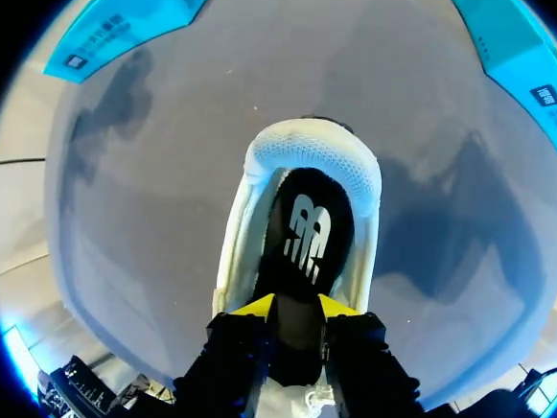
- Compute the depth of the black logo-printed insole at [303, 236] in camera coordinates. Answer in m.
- Approximately 0.133 m.
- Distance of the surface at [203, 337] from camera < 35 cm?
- Yes.
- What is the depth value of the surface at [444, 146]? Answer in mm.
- Approximately 142 mm.
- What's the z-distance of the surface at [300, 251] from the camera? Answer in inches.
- Approximately 5.2 in.
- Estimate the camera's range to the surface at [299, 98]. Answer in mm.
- Approximately 161 mm.
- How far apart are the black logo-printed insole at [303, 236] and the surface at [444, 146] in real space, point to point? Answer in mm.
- Approximately 167 mm.
